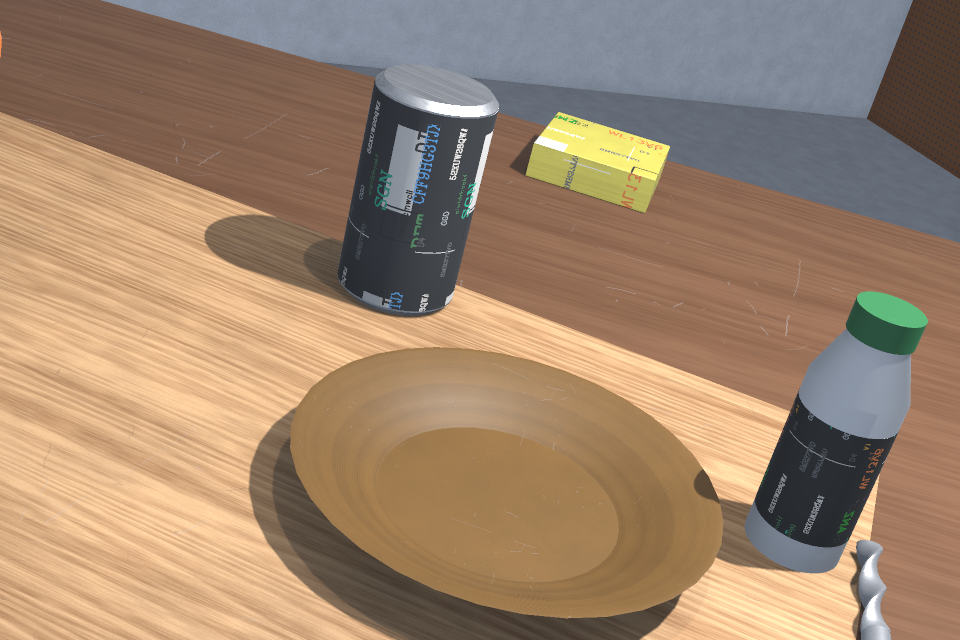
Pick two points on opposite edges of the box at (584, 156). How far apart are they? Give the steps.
True size ≈ 9.2 cm
Edge pixels: (535, 141), (658, 180)
Size in the image = √((658 − 535)² + (180 − 141)²) = 129 px
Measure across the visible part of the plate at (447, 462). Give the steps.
True size ≈ 18.6 cm
Edge pixels: (295, 412), (716, 552)
Size in the image = √((716 − 295)² + (552 − 412)²) = 444 px
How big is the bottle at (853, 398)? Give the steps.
True size ≈ 12.9 cm
Edge pixels: (779, 563), (899, 298)
Size in the image = √((899 − 779)² + (563 − 298)²) = 291 px
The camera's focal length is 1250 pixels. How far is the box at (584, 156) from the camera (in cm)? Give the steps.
Depth = focal length × true size ÷ size in the image = 1250 × 9.2 ÷ 129 = 89.1 cm
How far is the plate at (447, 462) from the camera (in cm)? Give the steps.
Depth = focal length × true size ÷ size in the image = 1250 × 18.6 ÷ 444 = 52.4 cm
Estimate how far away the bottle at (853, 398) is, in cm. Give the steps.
Depth = focal length × true size ÷ size in the image = 1250 × 12.9 ÷ 291 = 55.4 cm
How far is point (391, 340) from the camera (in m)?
0.654
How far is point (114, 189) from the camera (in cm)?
73.6
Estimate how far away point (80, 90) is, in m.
0.861
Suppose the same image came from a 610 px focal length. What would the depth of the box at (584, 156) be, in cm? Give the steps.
Depth = focal length × true size ÷ size in the image = 610 × 9.2 ÷ 129 = 43.5 cm
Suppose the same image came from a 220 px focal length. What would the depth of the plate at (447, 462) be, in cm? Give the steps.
Depth = focal length × true size ÷ size in the image = 220 × 18.6 ÷ 444 = 9.2 cm
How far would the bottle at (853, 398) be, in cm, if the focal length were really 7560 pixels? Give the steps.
Depth = focal length × true size ÷ size in the image = 7560 × 12.9 ÷ 291 = 335.1 cm
